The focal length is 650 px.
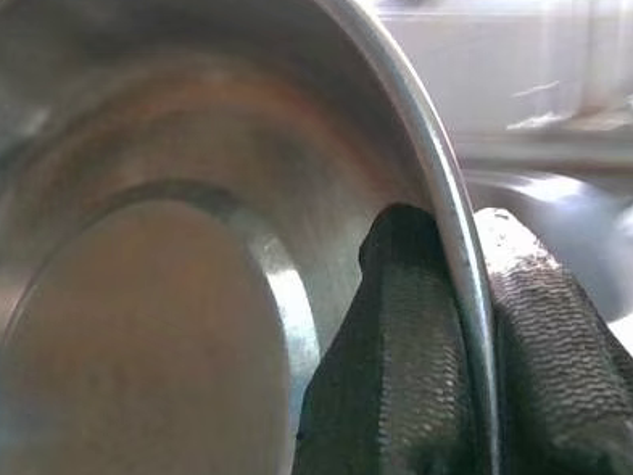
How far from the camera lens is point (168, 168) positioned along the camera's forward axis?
6.05 inches

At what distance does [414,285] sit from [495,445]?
0.018 m

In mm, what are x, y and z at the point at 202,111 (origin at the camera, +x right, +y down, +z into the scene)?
(-25, -28, 149)

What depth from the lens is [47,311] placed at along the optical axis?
166 mm

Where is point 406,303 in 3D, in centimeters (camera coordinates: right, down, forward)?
(0.9, 0.7, 6.9)

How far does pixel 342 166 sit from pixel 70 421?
0.083 m

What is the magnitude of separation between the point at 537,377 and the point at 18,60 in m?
0.140

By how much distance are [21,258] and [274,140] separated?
0.078 metres

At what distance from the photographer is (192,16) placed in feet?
0.432

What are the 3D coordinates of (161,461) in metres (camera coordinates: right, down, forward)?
(-0.030, 0.043, 0.136)

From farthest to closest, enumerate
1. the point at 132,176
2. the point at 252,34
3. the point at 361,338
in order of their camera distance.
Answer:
the point at 132,176, the point at 252,34, the point at 361,338

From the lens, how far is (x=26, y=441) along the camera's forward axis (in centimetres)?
16.1

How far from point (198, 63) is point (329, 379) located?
0.097m

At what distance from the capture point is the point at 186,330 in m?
0.139

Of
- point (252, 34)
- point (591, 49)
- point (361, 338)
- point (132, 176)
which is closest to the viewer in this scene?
point (361, 338)

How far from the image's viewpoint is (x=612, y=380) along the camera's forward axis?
6.0 cm

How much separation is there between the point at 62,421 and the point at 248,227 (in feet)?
0.202

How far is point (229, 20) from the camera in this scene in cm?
12.5

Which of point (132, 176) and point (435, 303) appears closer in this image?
point (435, 303)

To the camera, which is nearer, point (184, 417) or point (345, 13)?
point (345, 13)

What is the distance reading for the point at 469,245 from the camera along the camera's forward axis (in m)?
0.071

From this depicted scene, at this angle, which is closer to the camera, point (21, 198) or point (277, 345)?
point (277, 345)

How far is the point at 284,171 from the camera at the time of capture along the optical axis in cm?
13.5
